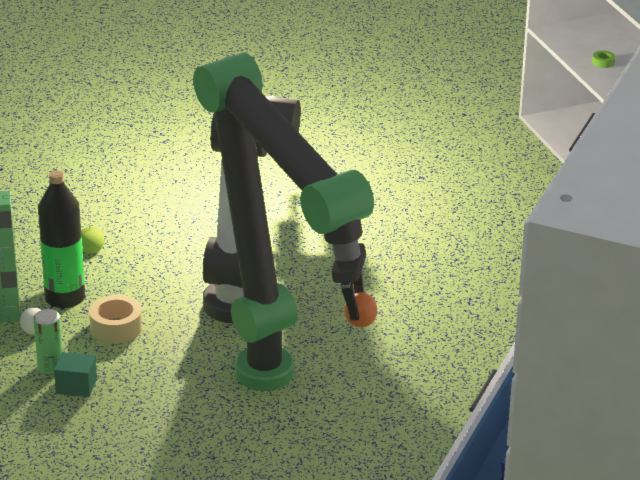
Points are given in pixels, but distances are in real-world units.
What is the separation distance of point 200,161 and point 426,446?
3.912 ft

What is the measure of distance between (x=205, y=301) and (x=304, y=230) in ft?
1.298

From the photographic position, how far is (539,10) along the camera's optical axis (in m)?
4.850

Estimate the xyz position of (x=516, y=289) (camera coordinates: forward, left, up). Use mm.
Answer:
(4371, -431, -109)

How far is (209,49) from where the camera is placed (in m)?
5.304

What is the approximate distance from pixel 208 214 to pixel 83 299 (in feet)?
1.426

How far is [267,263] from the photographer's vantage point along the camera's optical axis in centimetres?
395.1

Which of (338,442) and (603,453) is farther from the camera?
(338,442)

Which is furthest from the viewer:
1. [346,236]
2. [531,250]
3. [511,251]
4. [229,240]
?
[511,251]

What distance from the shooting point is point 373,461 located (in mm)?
3870

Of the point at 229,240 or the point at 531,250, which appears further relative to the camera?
the point at 229,240

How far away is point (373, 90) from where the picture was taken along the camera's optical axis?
512.4 centimetres

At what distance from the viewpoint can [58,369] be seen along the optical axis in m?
4.007

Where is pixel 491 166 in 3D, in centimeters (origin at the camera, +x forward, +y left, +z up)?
(481.1, -41.4, 17.7)

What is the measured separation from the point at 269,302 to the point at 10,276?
0.591 meters

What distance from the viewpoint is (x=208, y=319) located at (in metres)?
4.264

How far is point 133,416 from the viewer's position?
398.0cm
